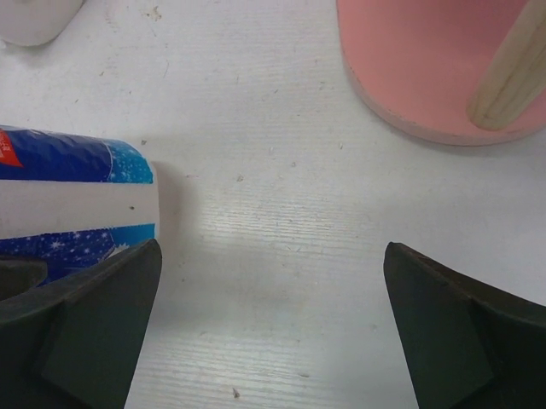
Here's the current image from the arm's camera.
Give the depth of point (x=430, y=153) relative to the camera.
263 mm.
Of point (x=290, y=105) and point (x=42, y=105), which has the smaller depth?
Point (x=290, y=105).
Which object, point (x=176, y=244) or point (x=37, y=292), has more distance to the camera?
Point (x=176, y=244).
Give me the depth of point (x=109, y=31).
349 mm.
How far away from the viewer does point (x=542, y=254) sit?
234 mm.
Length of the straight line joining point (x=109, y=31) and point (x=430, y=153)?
308 mm.
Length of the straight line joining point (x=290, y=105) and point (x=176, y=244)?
142 mm.
